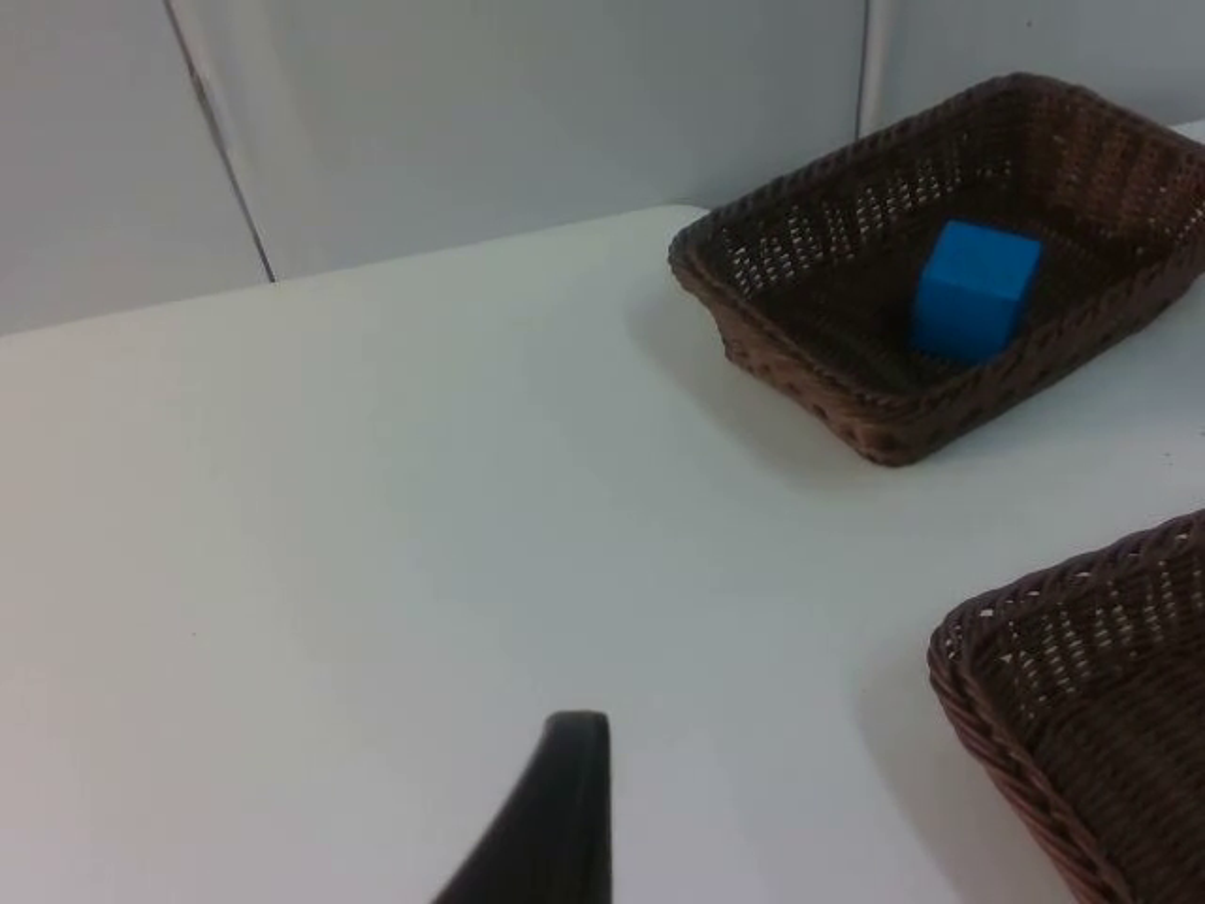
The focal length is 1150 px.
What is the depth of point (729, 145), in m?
0.76
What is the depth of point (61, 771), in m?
0.52
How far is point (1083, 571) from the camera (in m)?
0.47
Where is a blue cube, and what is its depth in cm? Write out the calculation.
Pixel: (976, 289)
Edges: (949, 362), (993, 228)
Apparent size = √((993 - 949)² + (362 - 228)²) = 141 px
Physical size ≈ 7.3 cm
Distance = focal length × physical size / apparent size = 1150 × 7.3 / 141 = 59.5 cm
